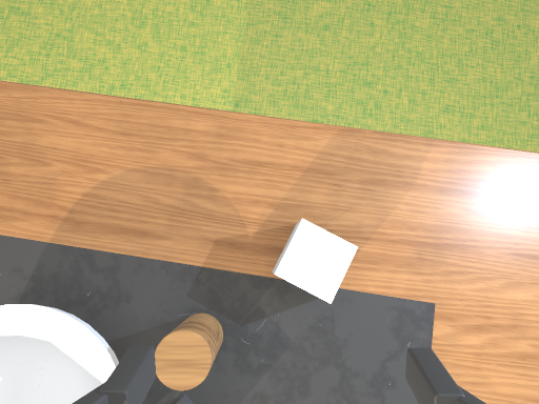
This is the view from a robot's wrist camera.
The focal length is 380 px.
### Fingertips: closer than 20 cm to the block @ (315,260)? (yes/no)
Yes.

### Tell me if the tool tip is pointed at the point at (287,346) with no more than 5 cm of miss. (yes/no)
No.

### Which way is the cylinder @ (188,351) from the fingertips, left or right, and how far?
Roughly 6.1 cm left.

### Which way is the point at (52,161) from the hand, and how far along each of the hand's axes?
Shift 21.4 cm left, 6.7 cm up and 21.0 cm forward.

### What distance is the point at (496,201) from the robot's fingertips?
About 30.3 cm.

